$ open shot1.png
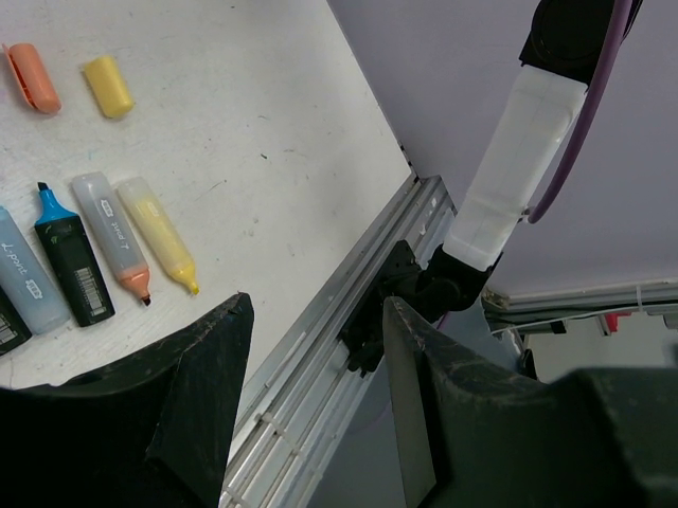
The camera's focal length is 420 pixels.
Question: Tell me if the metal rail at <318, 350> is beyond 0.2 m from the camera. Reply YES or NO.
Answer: YES

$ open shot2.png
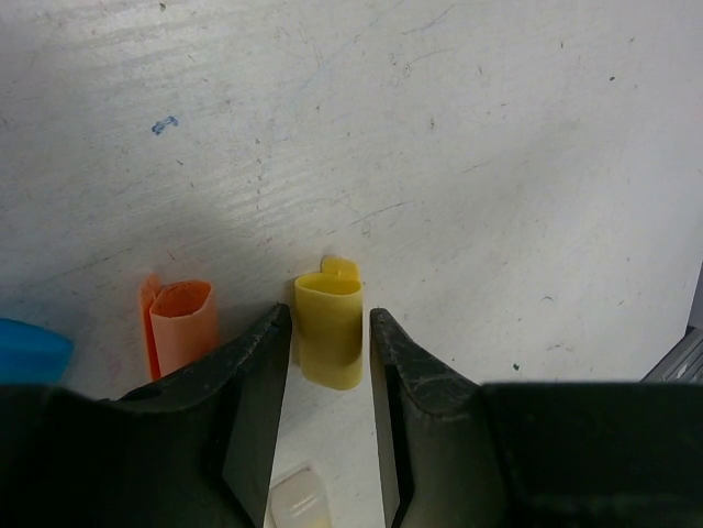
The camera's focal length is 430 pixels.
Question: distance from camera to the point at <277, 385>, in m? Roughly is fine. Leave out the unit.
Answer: 0.14

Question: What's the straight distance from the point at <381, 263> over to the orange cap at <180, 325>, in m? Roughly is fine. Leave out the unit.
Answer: 0.08

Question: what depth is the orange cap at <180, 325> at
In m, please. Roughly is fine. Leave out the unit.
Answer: 0.11

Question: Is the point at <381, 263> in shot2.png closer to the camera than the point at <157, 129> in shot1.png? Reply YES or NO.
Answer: YES

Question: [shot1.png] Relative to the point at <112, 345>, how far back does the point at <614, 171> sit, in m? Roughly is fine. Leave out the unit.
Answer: 0.30

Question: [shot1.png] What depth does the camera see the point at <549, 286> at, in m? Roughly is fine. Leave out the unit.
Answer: 0.76

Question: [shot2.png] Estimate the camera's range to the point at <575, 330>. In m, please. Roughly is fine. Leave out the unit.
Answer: 0.29

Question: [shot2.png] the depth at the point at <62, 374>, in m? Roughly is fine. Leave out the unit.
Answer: 0.11

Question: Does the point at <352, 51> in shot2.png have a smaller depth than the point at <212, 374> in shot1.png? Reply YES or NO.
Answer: NO

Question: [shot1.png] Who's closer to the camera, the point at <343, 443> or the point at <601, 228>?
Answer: point at <343, 443>

